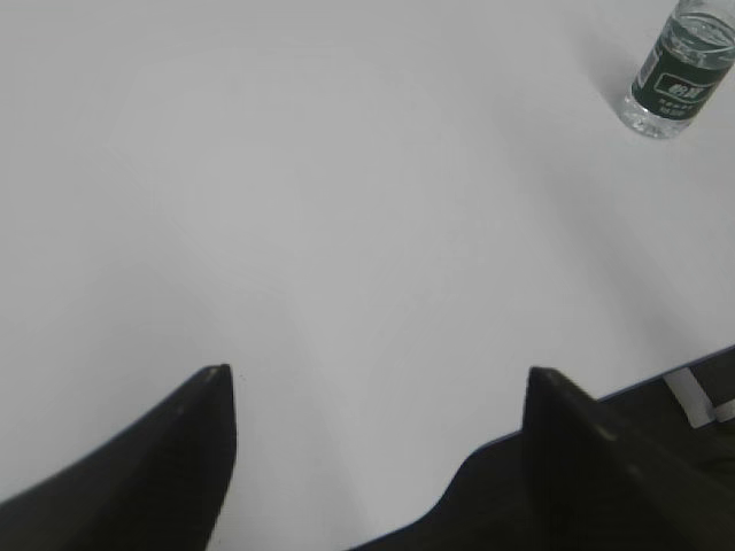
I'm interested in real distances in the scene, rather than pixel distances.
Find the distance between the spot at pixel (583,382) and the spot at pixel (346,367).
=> My estimate is 15.6 centimetres.
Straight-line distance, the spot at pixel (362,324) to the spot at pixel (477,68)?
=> Roughly 29.4 centimetres.
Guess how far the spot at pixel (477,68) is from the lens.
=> Its depth is about 54.2 centimetres.
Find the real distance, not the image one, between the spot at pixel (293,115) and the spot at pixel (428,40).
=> Approximately 16.7 centimetres.
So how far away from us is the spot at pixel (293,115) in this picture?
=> About 49.9 centimetres from the camera.
